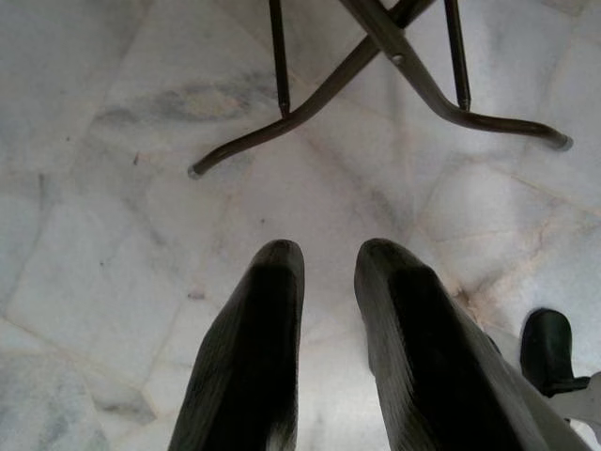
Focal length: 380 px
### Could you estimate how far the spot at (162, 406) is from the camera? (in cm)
70.3

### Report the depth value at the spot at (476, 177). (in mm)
665

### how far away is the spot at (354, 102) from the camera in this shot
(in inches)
27.3

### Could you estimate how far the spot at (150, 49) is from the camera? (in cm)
78.6

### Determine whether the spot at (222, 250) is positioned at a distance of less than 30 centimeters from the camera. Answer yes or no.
no

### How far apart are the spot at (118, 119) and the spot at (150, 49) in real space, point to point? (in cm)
16.3

